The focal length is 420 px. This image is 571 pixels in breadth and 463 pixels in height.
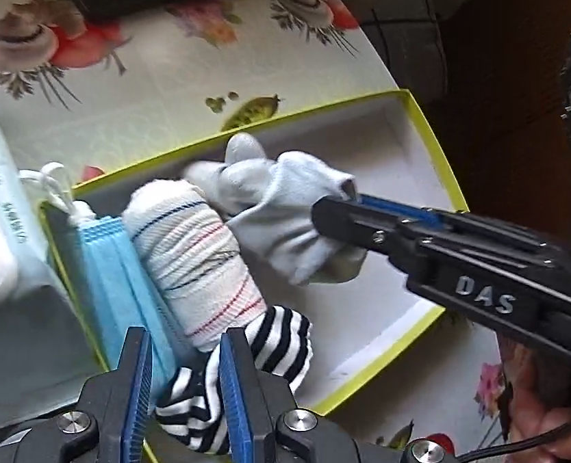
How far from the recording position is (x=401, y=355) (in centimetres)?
28.8

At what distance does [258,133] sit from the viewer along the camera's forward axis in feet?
0.791

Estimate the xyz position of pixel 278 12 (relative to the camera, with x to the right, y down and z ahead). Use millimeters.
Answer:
(3, -182, 321)

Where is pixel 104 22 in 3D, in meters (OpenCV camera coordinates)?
(-0.113, -0.141, 0.236)

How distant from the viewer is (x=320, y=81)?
1.044 ft

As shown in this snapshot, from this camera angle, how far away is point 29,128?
19.5cm

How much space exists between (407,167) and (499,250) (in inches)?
8.28

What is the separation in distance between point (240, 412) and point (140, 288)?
101 mm

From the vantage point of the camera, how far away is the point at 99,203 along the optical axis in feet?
0.588

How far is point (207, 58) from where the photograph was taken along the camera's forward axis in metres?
0.269

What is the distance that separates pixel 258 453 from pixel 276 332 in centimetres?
11.0

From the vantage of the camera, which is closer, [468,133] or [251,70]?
[251,70]

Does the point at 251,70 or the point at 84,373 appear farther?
the point at 251,70

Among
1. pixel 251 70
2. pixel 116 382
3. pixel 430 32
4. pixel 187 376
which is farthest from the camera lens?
pixel 430 32

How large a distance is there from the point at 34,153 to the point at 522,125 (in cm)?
95.5

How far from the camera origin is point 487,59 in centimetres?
80.4

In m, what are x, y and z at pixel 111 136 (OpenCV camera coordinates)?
(-0.097, -0.055, 0.219)

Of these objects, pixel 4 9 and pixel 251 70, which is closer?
pixel 4 9

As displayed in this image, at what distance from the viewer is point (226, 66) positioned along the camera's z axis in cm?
27.5

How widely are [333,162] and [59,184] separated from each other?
0.191 metres

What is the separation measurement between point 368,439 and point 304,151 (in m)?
0.201

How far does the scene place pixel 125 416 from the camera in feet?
0.255

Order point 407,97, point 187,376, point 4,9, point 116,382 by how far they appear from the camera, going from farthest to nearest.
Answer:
point 407,97
point 4,9
point 187,376
point 116,382
